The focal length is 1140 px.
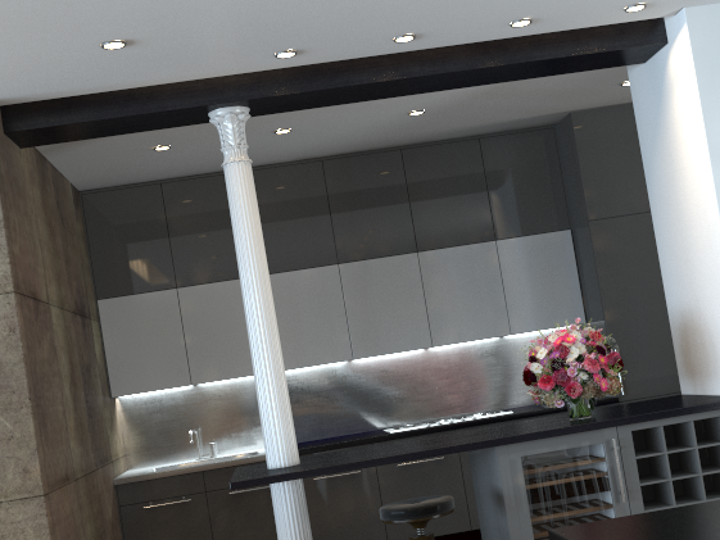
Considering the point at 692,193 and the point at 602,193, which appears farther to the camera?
the point at 602,193

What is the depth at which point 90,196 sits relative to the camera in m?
8.36

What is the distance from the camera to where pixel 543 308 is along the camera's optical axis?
8.54 meters

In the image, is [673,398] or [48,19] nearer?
[48,19]

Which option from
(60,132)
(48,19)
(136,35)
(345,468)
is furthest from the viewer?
(60,132)

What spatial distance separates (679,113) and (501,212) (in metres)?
2.45

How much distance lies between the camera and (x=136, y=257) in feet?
27.4

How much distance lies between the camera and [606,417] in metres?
5.96

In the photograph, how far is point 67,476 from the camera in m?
6.16

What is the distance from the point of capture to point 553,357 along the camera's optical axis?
6.16m

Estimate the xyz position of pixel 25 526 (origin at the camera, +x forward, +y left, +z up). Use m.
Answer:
(5.50, 1.63, -1.25)

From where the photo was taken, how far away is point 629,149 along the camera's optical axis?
27.2ft

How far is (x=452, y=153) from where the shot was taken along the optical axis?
8.60 m

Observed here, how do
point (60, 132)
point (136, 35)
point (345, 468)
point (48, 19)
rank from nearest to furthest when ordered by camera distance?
point (48, 19)
point (136, 35)
point (345, 468)
point (60, 132)

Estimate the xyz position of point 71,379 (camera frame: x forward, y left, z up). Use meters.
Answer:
(6.77, 1.72, -0.65)

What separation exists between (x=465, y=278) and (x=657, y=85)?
2444 mm

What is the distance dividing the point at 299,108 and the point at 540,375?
202cm

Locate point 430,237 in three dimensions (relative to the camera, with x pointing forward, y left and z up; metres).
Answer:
(8.53, -0.53, 0.24)

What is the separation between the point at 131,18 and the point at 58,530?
8.47 feet

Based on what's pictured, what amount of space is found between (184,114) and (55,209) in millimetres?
1483

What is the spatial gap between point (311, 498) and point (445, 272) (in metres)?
1.96

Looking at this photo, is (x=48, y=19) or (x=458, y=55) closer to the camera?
(x=48, y=19)

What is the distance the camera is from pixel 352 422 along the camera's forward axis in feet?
28.6
